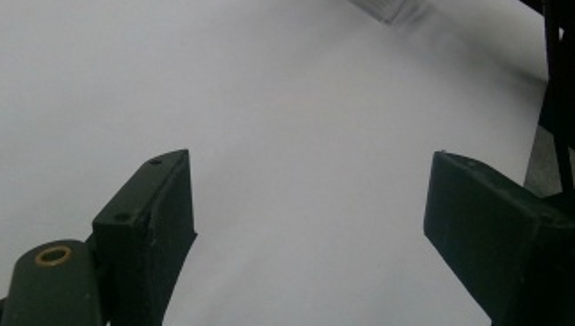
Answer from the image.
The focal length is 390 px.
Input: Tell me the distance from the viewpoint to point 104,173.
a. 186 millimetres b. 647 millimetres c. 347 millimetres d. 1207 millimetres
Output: a
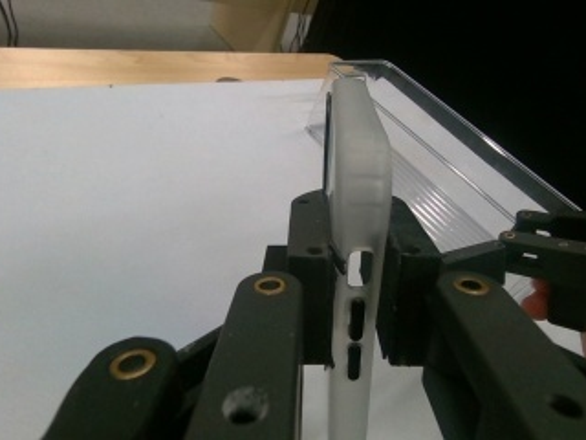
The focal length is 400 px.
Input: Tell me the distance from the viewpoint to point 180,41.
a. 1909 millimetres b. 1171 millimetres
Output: a
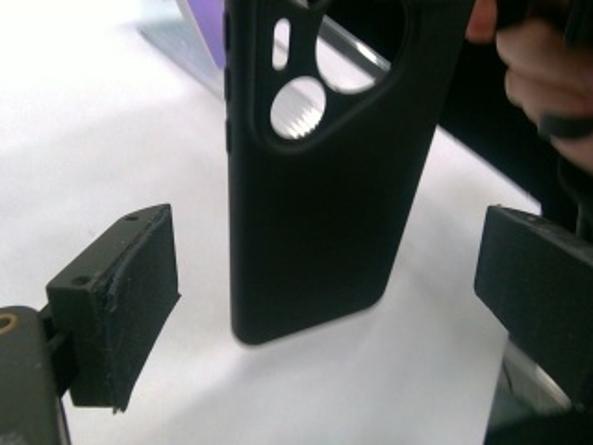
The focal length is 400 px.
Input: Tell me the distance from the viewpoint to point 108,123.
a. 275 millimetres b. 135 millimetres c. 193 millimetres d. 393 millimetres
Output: a
